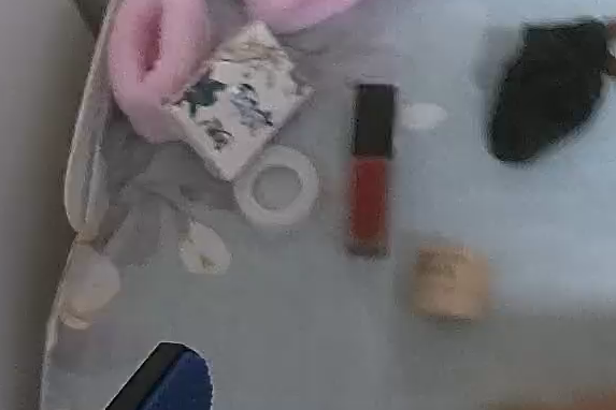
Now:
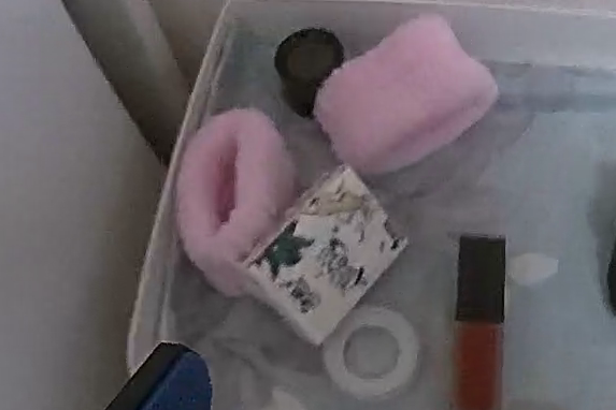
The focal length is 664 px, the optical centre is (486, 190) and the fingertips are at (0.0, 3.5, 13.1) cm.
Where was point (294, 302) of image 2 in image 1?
[209, 139]
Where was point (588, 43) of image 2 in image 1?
out of view
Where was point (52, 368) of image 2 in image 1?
out of view
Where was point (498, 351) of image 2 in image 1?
[388, 186]
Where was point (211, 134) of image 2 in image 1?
out of view
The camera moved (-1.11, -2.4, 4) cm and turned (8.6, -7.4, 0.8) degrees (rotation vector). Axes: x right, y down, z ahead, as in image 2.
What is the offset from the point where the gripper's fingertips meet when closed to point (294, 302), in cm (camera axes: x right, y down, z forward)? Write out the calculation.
Same point in image 1: (209, 139)
Lens distortion: too large to triangulate
Depth by eye ~ 26.9 cm
Right of the camera ~ -8.1 cm
Down from the camera ~ 4.7 cm
Offset = (right, down, depth) - fingertips = (-8.1, 4.7, 26.9) - (0.0, 3.5, 13.1) = (-8.1, 1.2, 13.8) cm
If I closed now, would that point be between the fingertips? no
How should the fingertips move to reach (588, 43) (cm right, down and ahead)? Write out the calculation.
Same point in image 1: out of view, so can't triangulate
Depth by eye ~ 35.2 cm
Right of the camera ~ 5.5 cm
Down from the camera ~ -8.0 cm
Offset = (right, down, depth) - fingertips = (5.5, -8.0, 35.2) - (0.0, 3.5, 13.1) = (5.5, -11.5, 22.1) cm
If I closed now, would that point be between the fingertips? no
